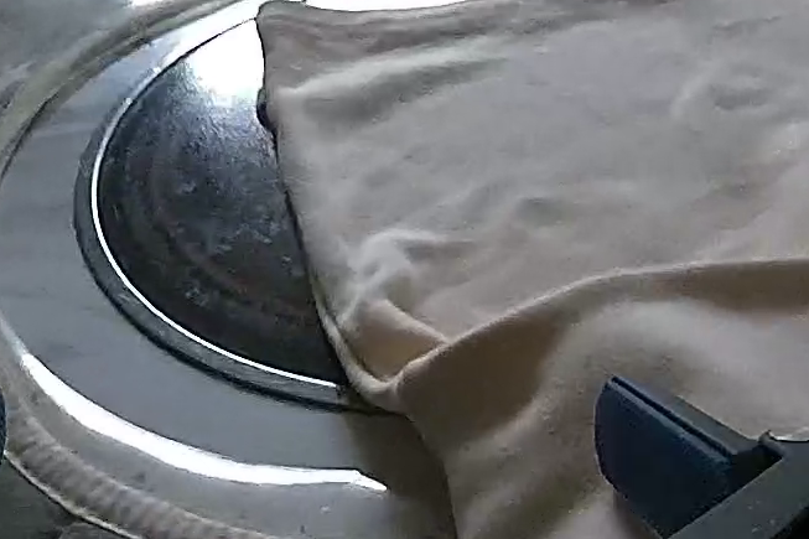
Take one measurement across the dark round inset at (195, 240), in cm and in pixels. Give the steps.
Actual span ≈ 6.1 cm
Opposite edges: (90, 268), (293, 215)
Apparent span = sqrt((293 - 90)^2 + (268 - 215)^2) = 210 px
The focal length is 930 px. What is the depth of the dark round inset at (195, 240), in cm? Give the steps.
Depth = focal length * actual span / apparent span = 930 * 6.1 / 210 = 27.0 cm
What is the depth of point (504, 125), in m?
0.290
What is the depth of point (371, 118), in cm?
30.2
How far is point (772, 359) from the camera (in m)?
0.163
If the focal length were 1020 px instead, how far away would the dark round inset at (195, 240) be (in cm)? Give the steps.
Depth = focal length * actual span / apparent span = 1020 * 6.1 / 210 = 29.6 cm
